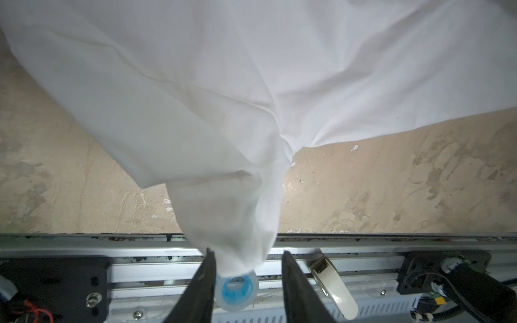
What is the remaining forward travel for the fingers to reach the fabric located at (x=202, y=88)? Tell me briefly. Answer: Approximately 11.0 cm.
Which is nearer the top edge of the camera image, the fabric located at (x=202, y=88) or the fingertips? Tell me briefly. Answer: The fabric located at (x=202, y=88) is nearer the top of the camera image than the fingertips.
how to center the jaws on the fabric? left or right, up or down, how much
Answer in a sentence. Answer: The move is 4.0 cm to the left and 6.6 cm up.
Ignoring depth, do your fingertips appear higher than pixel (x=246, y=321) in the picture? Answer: Yes.
